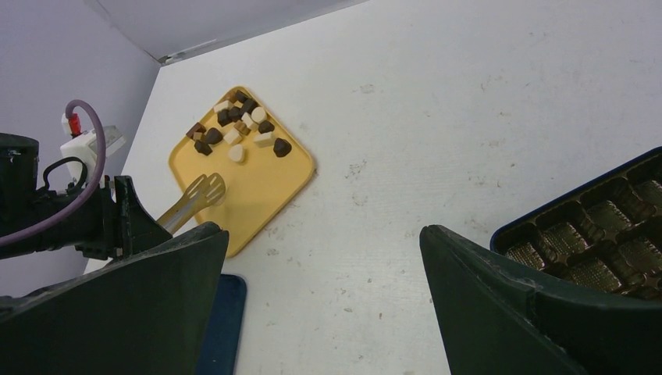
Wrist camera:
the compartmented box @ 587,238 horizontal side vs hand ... right
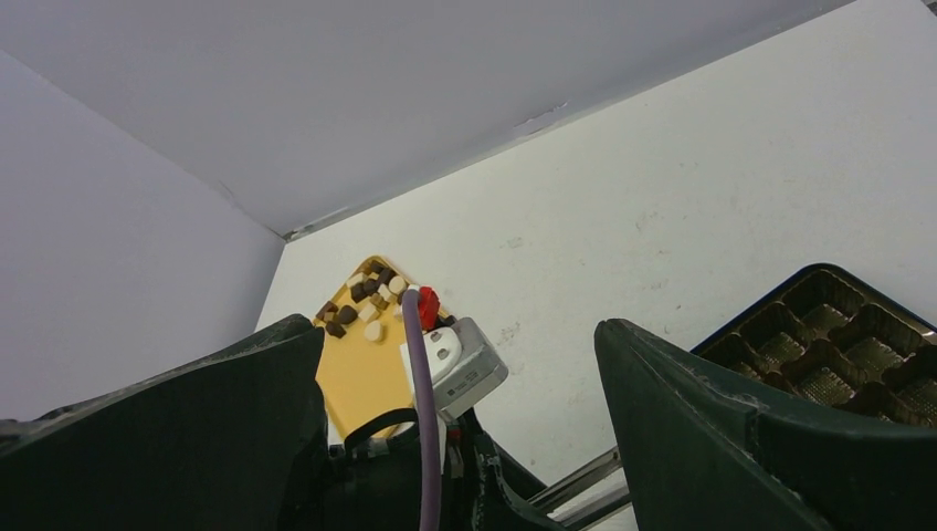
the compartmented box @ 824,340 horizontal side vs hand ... right
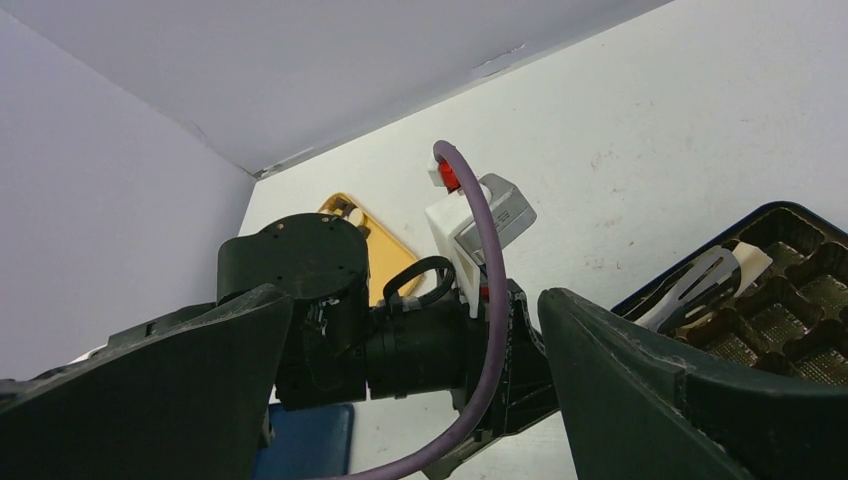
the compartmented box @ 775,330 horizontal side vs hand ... right
